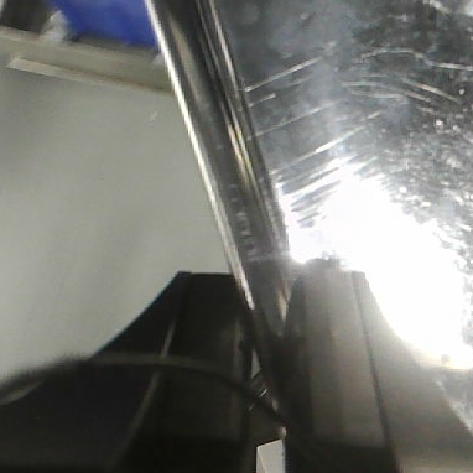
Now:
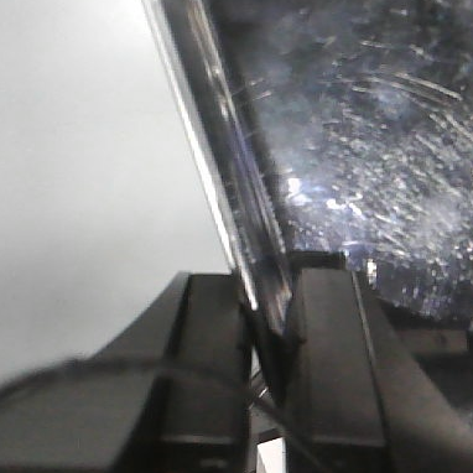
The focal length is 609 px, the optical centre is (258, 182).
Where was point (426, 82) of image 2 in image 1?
[426, 86]
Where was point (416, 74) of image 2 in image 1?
[416, 79]
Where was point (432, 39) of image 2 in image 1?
[431, 43]
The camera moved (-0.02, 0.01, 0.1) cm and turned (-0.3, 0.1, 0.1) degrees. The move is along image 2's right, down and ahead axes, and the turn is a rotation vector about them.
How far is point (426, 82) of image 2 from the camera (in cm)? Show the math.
Match in image 1: (426, 86)
Lens distortion: small
With the camera's turn undone = (426, 86) rotated by (0.3, -0.1, -0.1) degrees = (425, 82)
Parallax in x = 425 - 426 = -1 px, too small to triangulate
Depth by eye ≈ 15.3 cm
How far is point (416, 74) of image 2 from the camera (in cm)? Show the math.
Match in image 1: (416, 79)
Lens distortion: small
With the camera's turn undone = (416, 79) rotated by (0.3, -0.1, -0.1) degrees = (415, 75)
Parallax in x = 415 - 416 = -1 px, too small to triangulate
Depth by eye ≈ 15.3 cm
